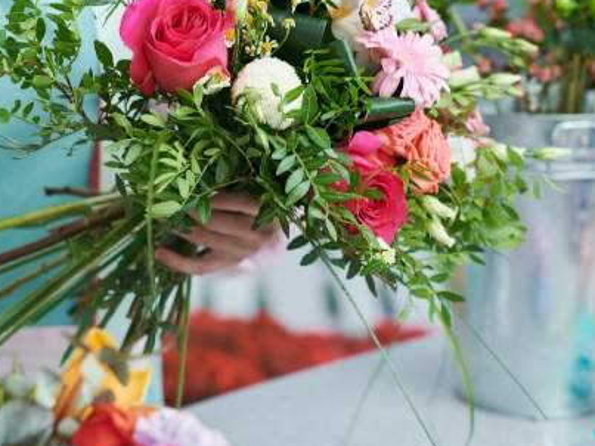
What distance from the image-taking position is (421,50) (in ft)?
3.65

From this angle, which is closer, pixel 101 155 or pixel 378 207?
pixel 378 207

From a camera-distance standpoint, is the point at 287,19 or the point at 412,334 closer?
the point at 287,19

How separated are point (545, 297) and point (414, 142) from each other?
1.48ft

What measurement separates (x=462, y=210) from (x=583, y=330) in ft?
1.24

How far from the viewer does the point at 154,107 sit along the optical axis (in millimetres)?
1191

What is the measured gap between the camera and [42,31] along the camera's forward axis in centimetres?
112

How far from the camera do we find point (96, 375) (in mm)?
958

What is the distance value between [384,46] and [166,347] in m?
0.49

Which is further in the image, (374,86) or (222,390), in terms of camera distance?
(222,390)

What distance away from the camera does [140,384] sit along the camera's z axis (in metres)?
1.05

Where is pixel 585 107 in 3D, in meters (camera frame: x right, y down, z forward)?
(0.30, -0.12, 1.50)

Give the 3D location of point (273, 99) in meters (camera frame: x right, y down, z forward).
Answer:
(-0.02, -0.09, 1.03)

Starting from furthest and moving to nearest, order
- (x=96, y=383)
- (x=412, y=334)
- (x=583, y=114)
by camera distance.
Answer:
(x=412, y=334)
(x=583, y=114)
(x=96, y=383)

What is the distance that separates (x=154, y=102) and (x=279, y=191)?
0.13 m

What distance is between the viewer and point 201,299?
372 cm

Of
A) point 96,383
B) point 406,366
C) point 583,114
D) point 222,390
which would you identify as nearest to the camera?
point 96,383

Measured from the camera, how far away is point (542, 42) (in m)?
1.49

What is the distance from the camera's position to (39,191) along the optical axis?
1.51 metres

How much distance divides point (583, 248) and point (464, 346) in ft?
0.59

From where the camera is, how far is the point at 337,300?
12.0 feet

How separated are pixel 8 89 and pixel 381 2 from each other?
52 centimetres

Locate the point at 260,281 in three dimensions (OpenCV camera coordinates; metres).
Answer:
(-0.11, 0.17, 4.11)
